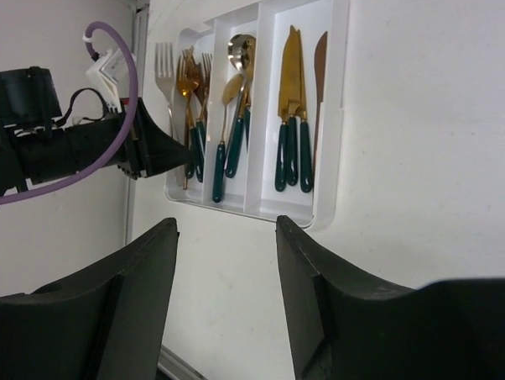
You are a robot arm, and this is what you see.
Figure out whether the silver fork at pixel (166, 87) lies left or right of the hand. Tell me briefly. Should be left.
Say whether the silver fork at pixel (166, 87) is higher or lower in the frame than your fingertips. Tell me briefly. In the frame, the silver fork at pixel (166, 87) appears higher than the fingertips.
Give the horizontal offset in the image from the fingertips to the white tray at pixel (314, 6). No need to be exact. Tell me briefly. Just about 10 cm right.
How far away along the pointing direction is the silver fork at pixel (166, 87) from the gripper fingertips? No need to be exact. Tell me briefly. Estimated 38 cm.
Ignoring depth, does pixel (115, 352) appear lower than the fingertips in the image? Yes.
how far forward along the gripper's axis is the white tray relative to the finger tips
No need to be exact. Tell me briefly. 32 cm along the approach axis.
